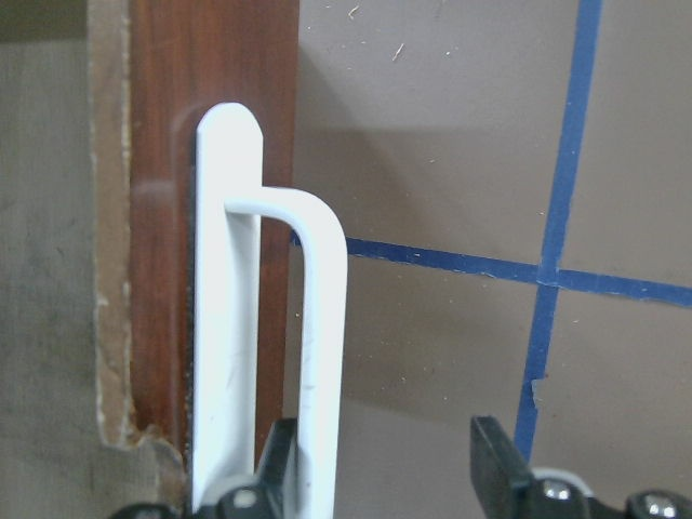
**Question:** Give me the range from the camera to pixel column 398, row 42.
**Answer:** 27.0 cm

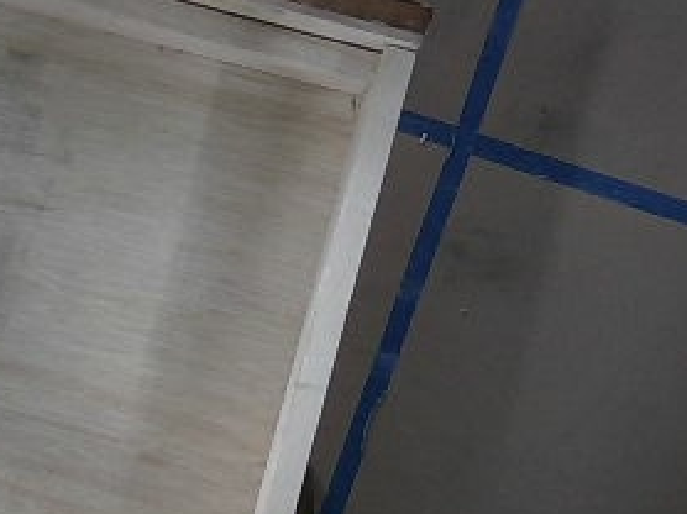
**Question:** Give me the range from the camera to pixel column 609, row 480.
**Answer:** 52.4 cm

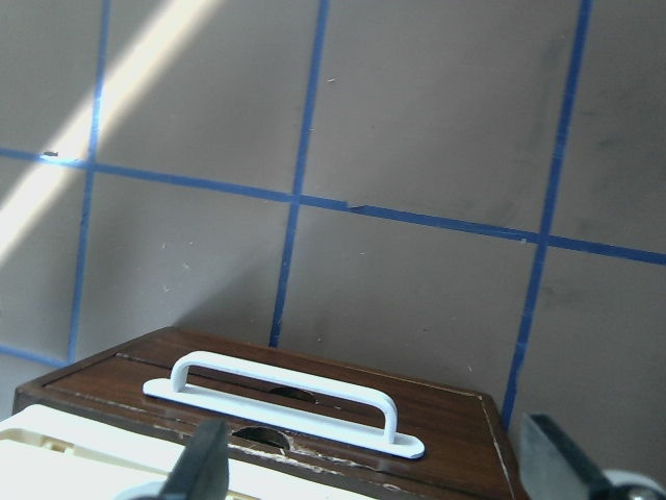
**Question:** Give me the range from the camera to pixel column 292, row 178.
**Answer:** 49.1 cm

